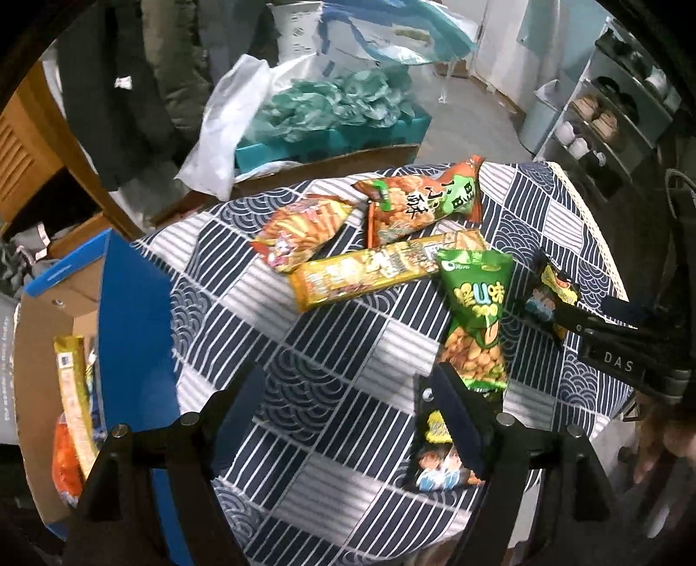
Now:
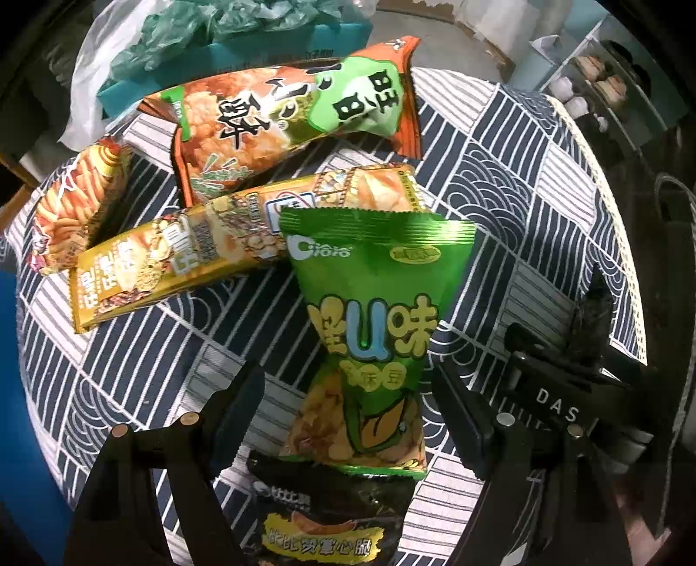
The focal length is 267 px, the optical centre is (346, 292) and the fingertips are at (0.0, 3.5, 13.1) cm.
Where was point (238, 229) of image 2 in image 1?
[413, 258]
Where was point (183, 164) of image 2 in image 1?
[372, 222]
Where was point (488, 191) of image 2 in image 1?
[515, 238]
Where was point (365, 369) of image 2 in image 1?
[483, 307]
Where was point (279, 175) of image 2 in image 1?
[423, 233]
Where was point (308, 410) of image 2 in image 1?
[450, 345]
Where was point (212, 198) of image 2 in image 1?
[389, 242]
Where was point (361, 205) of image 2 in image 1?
[464, 248]
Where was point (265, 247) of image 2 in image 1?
[428, 267]
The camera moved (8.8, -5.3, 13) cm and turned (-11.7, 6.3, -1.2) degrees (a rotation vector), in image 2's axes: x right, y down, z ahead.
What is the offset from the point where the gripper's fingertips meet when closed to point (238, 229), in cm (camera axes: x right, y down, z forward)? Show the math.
Match in image 1: (413, 258)
Lens distortion: too large to triangulate
Estimated depth: about 11.1 cm
Right of the camera: about -4.9 cm
Down from the camera: about -2.9 cm
From the fingertips = (right, down, depth) - fingertips = (-4.9, -2.9, 11.1) - (0.0, 3.5, 13.1) = (-4.9, -6.4, -2.0) cm
Would the fingertips close on that exact spot? no
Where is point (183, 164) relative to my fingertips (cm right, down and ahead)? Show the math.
Match in image 1: (372, 222)
Lens distortion: too large to triangulate
Estimated depth: about 11.1 cm
Right of the camera: about -8.7 cm
Down from the camera: about -6.9 cm
From the fingertips = (right, down, depth) - fingertips = (-8.7, -6.9, 11.1) - (0.0, 3.5, 13.1) = (-8.7, -10.4, -2.0) cm
Would the fingertips close on that exact spot? no
